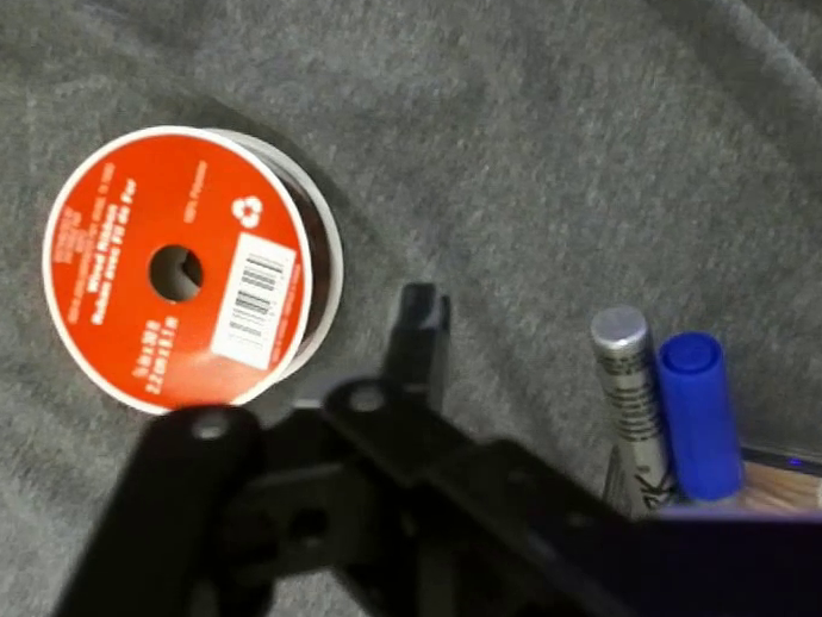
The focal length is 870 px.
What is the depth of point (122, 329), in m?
0.312
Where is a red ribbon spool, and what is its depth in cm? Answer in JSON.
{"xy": [135, 268], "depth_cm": 31.0}
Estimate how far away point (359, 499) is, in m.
0.111
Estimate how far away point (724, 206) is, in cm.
30.1
